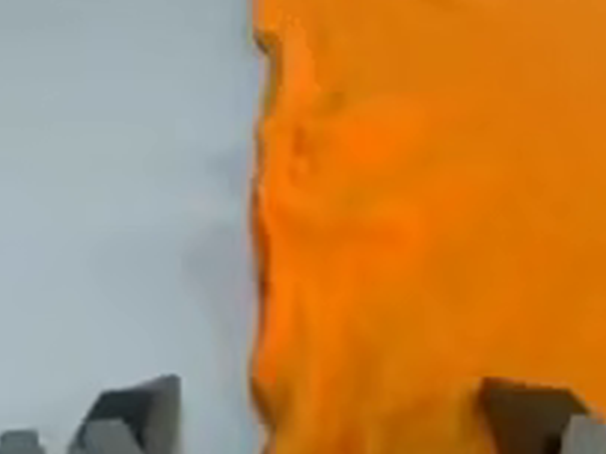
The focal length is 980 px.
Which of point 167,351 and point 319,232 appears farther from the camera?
point 319,232

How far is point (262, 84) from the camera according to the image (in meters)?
0.392

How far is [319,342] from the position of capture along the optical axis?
9.69 inches

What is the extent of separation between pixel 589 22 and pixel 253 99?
0.174 metres

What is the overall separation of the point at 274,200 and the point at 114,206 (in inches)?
2.07

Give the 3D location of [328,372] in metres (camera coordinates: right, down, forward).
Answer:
(0.006, 0.035, 0.239)

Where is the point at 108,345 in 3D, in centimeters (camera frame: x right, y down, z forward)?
(-5.0, 3.0, 25.0)

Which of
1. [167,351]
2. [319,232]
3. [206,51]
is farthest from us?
[206,51]

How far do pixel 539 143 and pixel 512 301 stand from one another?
0.323 feet

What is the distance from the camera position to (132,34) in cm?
43.7

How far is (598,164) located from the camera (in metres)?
0.335

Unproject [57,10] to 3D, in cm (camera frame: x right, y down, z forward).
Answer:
(-11.9, -10.5, 46.4)

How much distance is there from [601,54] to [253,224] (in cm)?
20.4

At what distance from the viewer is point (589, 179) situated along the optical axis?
1.064 feet

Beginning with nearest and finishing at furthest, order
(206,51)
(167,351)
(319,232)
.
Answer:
(167,351) < (319,232) < (206,51)

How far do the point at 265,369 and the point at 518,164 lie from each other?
0.140 metres

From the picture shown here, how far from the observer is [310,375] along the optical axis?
23.5 cm

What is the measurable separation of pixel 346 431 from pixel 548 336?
0.065m

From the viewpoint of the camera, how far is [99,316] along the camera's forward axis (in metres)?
0.261

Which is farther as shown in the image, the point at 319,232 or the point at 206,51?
the point at 206,51

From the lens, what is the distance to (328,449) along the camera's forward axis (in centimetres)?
21.6

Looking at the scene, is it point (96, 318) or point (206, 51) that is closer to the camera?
point (96, 318)

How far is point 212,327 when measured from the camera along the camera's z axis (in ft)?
0.845
